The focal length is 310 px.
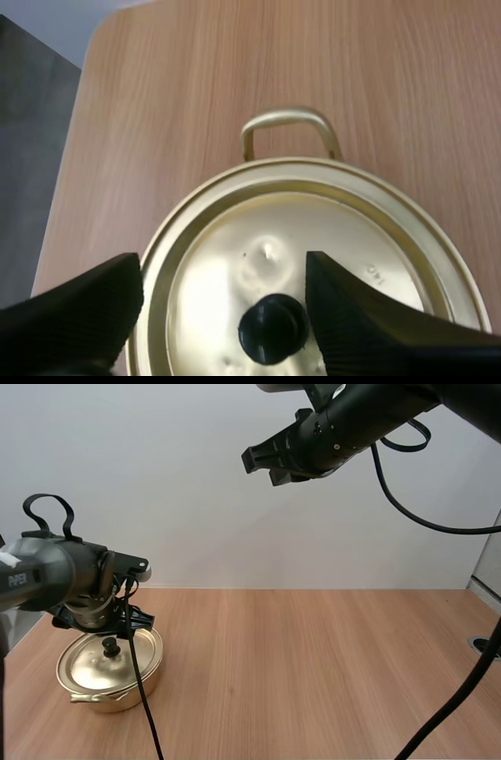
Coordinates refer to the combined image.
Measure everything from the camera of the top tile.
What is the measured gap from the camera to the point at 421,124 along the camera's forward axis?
8.66 inches

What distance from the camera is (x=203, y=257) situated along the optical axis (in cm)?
16.4

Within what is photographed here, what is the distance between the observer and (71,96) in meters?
1.417

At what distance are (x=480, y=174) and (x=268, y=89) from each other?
0.171 m

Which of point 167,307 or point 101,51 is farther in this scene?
point 101,51

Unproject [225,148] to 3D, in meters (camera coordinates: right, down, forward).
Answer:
(-0.027, -0.034, 0.263)

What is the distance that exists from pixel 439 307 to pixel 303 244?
6.4 centimetres

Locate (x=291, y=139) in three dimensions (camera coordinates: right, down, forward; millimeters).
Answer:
(29, -38, 247)

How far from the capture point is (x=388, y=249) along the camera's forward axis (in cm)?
14.2

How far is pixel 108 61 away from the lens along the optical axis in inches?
13.16

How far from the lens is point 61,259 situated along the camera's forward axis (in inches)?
11.13

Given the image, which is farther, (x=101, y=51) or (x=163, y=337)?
(x=101, y=51)

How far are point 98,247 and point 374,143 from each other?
25.1 centimetres

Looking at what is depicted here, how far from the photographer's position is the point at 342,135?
235 millimetres

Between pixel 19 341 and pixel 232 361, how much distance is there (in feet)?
0.340

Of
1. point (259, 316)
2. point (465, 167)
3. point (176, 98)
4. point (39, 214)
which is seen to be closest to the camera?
point (259, 316)

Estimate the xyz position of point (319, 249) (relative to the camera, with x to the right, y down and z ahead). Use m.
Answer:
(0.031, 0.031, 0.150)

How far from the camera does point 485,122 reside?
0.208 metres

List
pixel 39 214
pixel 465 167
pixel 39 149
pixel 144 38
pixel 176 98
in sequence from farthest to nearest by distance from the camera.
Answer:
pixel 39 149 → pixel 39 214 → pixel 144 38 → pixel 176 98 → pixel 465 167

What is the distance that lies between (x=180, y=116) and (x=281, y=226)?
176 millimetres

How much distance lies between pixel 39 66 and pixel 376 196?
75.92 inches

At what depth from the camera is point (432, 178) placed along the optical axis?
208 mm
